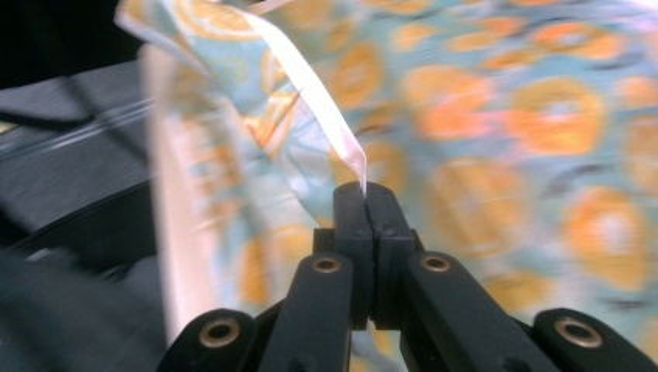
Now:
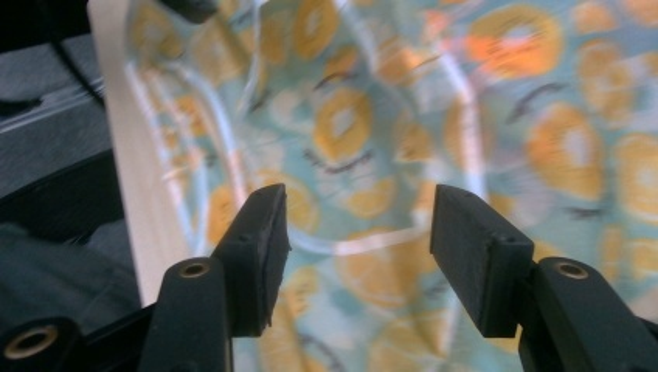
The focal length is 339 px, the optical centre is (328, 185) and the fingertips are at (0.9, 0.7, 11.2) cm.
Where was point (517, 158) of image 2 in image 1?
[550, 237]
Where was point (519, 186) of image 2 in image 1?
[554, 268]
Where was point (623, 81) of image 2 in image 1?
out of view
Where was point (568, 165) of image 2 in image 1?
[607, 250]
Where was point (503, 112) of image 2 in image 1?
[537, 188]
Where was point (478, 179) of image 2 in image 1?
[509, 253]
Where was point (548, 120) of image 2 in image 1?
[585, 202]
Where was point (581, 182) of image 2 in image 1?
[620, 270]
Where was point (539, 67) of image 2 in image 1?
[579, 146]
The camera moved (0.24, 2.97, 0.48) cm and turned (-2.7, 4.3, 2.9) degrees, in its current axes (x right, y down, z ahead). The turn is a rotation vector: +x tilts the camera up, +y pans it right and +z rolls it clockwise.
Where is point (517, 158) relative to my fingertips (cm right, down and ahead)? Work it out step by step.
Match in image 1: (550, 237)
Lens distortion: small
Corrected for the turn = (550, 237) rotated by (2.7, -4.3, -2.9) degrees = (516, 209)
Disparity in y = 209 - 158 = 51 px
Pixels from centre = 209 - 185 = 24 px
Depth = (focal length · move down - pixels from centre · move ahead) / disparity = (339 · 2.97 - 24 · 0.48) / 51 = (1006.83 - 11.52) / 51 = 995.31 / 51 = 19.5 cm
Right of the camera = (x - centre x) · depth / focal length = (517 - 328) · 19.5 / 339 = 10.9 cm
Down from the camera = (y - centre y) · depth / focal length = (158 - 185) · 19.5 / 339 = -1.6 cm
From the fingertips = (right, down, depth) - fingertips = (10.9, -1.6, 19.5) - (0.9, 0.7, 11.2) = (10.0, -2.3, 8.3) cm
Between the fingers? no
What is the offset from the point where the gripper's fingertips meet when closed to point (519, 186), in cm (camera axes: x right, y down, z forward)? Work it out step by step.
Match in image 1: (554, 268)
Lens distortion: small
Corrected for the turn = (554, 268) rotated by (2.7, -4.3, -2.9) degrees = (520, 238)
Disparity in y = 238 - 186 = 52 px
Pixels from centre = 238 - 185 = 53 px
Depth = (focal length · move down - pixels from centre · move ahead) / disparity = (339 · 2.97 - 53 · 0.48) / 52 = (1006.83 - 25.44) / 52 = 981.39 / 52 = 18.9 cm
Right of the camera = (x - centre x) · depth / focal length = (519 - 328) · 18.9 / 339 = 10.6 cm
Down from the camera = (y - centre y) · depth / focal length = (186 - 185) · 18.9 / 339 = 0.1 cm
From the fingertips = (right, down, depth) - fingertips = (10.6, 0.1, 18.9) - (0.9, 0.7, 11.2) = (9.7, -0.6, 7.7) cm
Between the fingers? no
